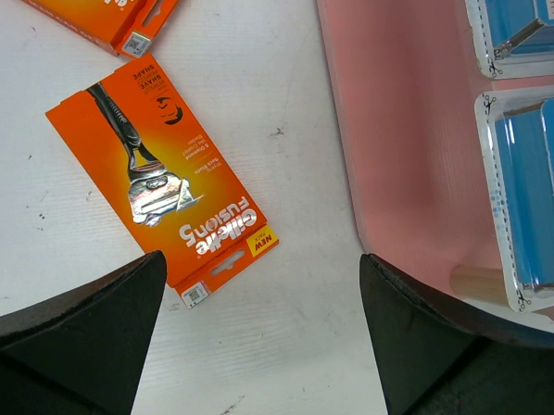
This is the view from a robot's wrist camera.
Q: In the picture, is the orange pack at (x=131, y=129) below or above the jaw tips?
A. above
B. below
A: A. above
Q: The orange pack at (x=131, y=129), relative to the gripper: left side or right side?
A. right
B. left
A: B. left
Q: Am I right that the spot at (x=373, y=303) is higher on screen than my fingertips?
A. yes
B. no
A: B. no
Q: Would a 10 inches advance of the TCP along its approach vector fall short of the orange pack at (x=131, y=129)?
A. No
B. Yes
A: A. No
